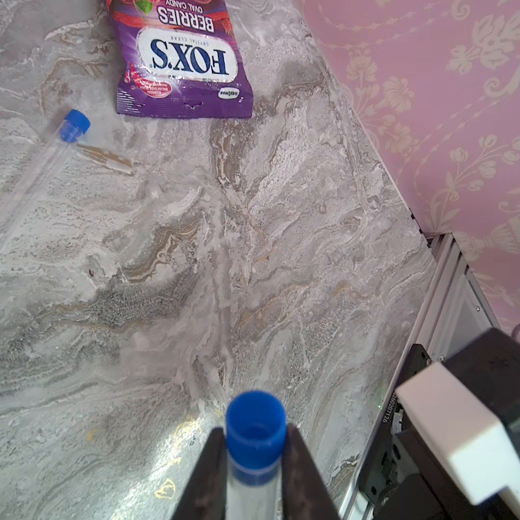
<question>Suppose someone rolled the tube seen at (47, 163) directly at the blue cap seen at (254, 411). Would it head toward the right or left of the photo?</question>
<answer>right</answer>
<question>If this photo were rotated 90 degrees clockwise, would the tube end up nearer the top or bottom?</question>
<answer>top</answer>
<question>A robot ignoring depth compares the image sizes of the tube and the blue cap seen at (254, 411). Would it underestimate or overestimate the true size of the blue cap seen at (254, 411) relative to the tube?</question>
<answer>overestimate</answer>
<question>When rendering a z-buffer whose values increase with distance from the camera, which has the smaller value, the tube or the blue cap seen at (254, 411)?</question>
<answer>the blue cap</answer>
